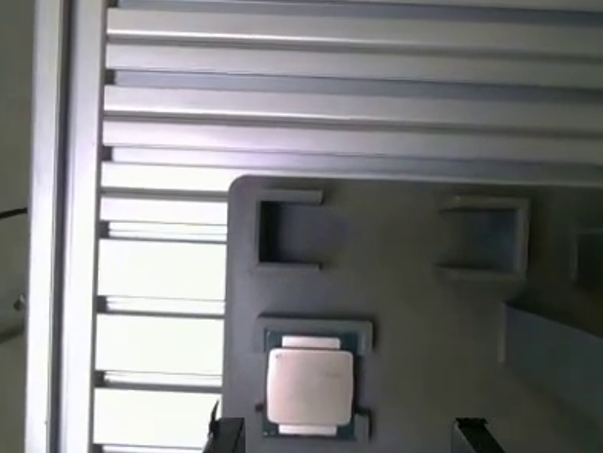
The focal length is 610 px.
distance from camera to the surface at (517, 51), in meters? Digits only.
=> 0.317
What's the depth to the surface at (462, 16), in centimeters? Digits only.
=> 31.7
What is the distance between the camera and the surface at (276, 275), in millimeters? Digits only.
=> 309
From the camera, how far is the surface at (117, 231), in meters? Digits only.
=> 0.319
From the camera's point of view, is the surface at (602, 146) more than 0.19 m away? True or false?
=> True.
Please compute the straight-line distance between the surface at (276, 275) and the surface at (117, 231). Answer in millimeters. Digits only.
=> 88
